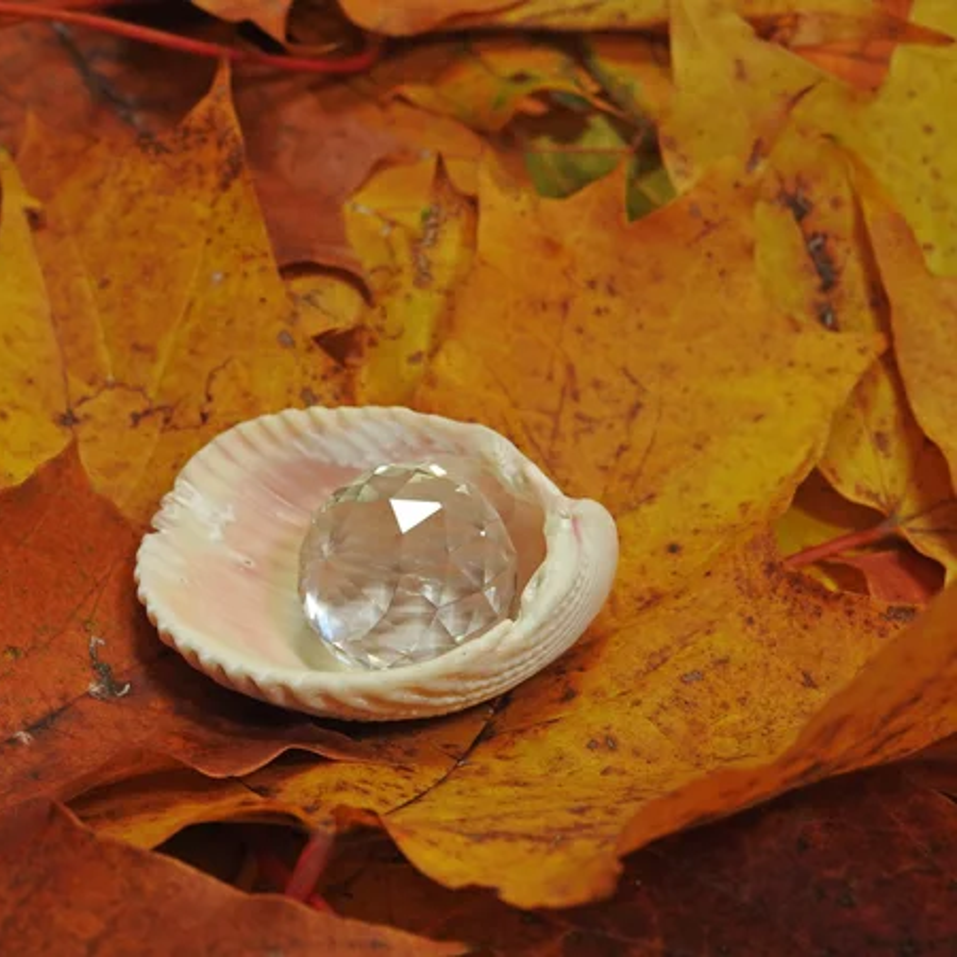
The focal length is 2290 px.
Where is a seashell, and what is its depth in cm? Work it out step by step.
Position in the image: (269, 524)
Opposite edges: (141, 553), (613, 575)
Apparent size = √((613 − 141)² + (575 − 553)²) = 473 px
Real size ≈ 5.5 cm
Distance from the camera = focal length × real size / apparent size = 2290 × 5.5 / 473 = 26.6 cm
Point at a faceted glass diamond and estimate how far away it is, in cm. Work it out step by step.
Position in the image: (407, 566)
Opposite edges: (305, 611), (502, 522)
Apparent size = √((502 − 305)² + (611 − 522)²) = 216 px
Real size ≈ 2.5 cm
Distance from the camera = focal length × real size / apparent size = 2290 × 2.5 / 216 = 26.5 cm
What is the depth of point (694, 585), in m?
0.265
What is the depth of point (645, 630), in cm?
26.2
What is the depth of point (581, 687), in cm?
25.8
